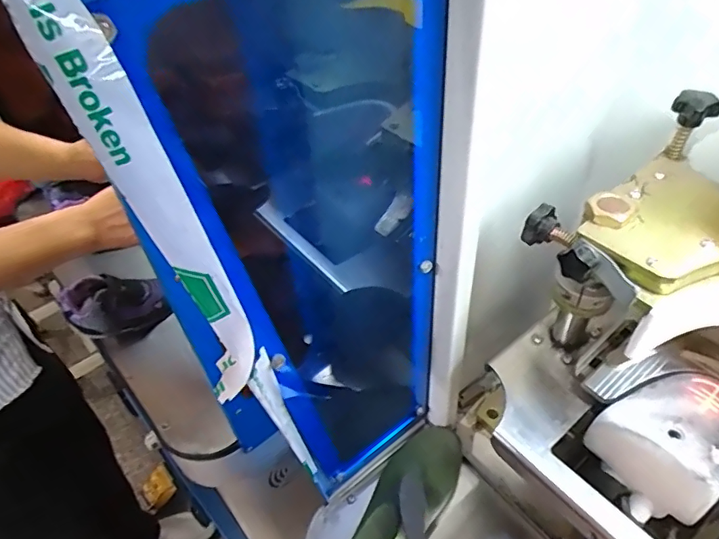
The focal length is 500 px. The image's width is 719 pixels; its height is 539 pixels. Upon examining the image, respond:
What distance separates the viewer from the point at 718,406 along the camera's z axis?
39.3cm

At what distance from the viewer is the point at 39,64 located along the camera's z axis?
18.9 cm

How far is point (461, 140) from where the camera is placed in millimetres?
353

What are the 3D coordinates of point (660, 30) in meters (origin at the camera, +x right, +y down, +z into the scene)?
(0.284, -0.225, 0.472)

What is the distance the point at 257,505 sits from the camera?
819 millimetres

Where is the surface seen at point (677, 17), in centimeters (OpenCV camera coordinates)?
(29.7, -23.5, 46.8)

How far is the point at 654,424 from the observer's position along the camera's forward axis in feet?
1.27

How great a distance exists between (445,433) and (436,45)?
17.67 inches

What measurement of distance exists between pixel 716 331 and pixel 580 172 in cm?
20.5

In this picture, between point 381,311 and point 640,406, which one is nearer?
point 640,406

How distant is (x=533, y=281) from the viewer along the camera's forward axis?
58.5 cm

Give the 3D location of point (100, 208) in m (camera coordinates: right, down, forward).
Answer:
(-0.300, -0.070, 0.591)

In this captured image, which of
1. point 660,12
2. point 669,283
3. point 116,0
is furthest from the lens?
point 660,12

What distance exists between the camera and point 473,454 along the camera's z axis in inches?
24.41

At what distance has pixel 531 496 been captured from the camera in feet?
1.86

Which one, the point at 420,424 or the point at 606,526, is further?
the point at 420,424

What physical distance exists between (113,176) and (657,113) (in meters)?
0.53

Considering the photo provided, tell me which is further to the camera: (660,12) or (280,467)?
(280,467)

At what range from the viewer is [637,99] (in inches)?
20.09

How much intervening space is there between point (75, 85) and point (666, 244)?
388 millimetres

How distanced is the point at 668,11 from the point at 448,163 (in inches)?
11.25

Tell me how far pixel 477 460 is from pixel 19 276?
57.2 cm

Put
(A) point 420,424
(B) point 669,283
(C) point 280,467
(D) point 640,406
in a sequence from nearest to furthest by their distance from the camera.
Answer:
(B) point 669,283, (D) point 640,406, (A) point 420,424, (C) point 280,467
